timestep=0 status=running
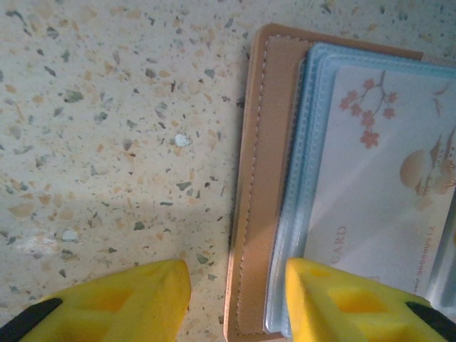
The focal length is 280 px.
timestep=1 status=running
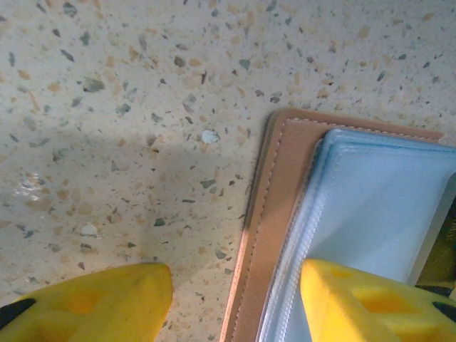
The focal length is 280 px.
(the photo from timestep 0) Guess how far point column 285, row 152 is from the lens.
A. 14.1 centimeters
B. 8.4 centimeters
B.

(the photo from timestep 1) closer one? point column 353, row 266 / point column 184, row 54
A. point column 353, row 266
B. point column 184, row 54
B.

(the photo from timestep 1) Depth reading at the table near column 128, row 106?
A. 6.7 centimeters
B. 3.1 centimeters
A.

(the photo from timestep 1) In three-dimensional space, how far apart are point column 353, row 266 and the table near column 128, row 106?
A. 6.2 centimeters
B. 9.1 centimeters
B.

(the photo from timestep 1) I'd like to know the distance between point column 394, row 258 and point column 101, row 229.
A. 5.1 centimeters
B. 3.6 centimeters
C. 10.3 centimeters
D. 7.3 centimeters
C.

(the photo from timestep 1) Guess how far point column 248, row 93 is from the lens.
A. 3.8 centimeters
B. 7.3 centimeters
B.

